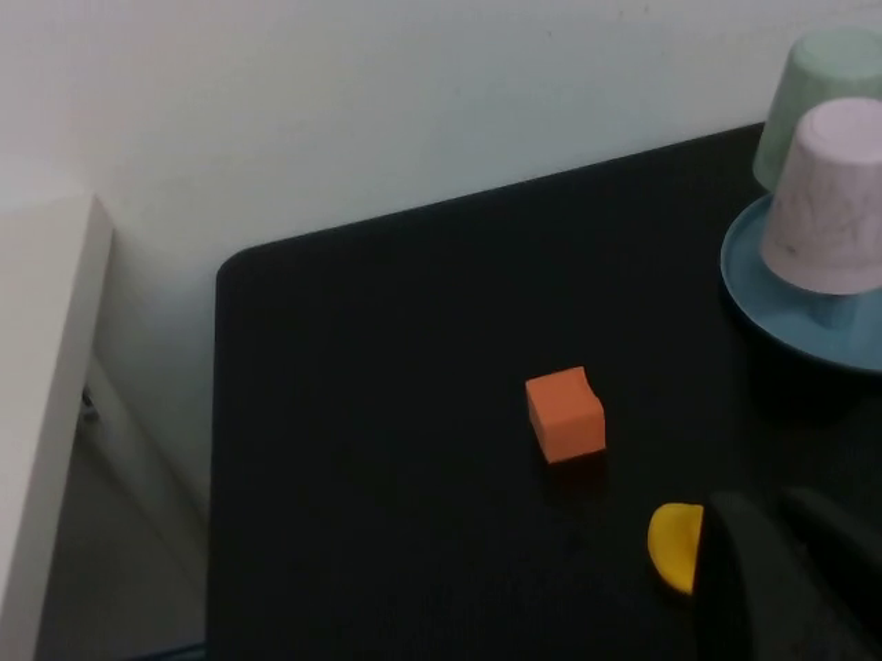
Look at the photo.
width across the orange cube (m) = 0.044
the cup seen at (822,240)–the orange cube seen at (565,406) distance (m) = 0.176
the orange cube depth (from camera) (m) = 0.507
